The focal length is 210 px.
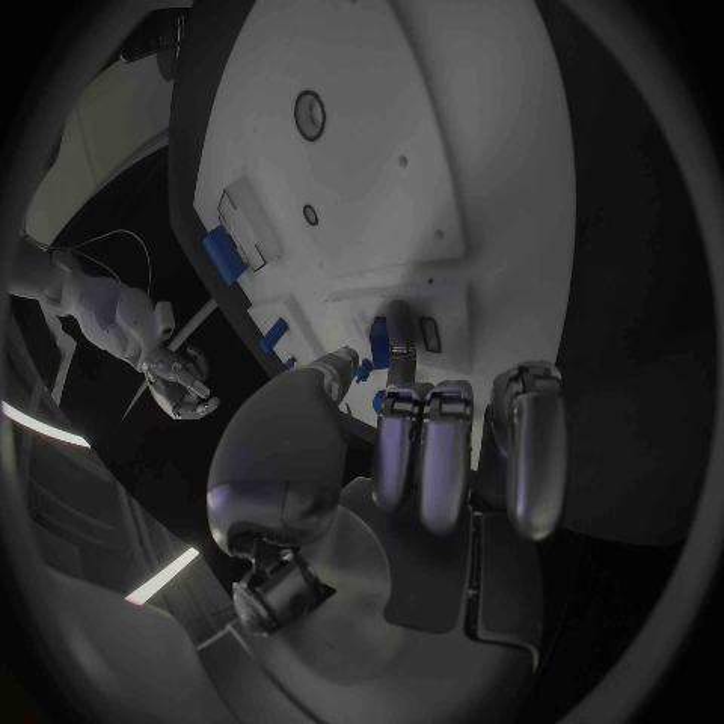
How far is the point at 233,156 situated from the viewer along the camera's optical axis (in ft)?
0.400

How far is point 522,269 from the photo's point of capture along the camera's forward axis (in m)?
0.076

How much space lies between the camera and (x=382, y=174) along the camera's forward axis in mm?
79

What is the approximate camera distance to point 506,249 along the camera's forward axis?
0.248 ft

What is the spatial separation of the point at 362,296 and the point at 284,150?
0.317ft

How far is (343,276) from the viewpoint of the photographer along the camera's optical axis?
0.153 m

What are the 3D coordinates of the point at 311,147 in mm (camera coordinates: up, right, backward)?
(94, -29, -86)

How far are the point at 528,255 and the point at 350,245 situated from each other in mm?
97

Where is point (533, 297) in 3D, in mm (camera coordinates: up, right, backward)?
(26, 83, -79)

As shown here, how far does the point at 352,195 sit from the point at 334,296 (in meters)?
0.081

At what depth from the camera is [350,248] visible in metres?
0.120

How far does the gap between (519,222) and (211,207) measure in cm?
30.9

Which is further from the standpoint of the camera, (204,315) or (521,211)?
(204,315)

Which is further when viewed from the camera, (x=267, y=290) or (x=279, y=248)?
(x=267, y=290)

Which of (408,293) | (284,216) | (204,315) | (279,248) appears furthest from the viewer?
(204,315)

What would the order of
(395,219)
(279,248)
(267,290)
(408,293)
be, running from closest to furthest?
(395,219), (408,293), (279,248), (267,290)

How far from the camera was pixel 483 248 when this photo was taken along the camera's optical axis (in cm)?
8.2

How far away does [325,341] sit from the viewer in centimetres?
24.1

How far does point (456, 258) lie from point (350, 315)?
93 millimetres

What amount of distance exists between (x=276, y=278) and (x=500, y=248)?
21.4 cm

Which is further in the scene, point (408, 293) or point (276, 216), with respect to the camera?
point (276, 216)

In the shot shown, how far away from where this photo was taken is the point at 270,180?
12.2 centimetres

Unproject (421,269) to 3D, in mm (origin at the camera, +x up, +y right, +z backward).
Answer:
(43, 33, -111)
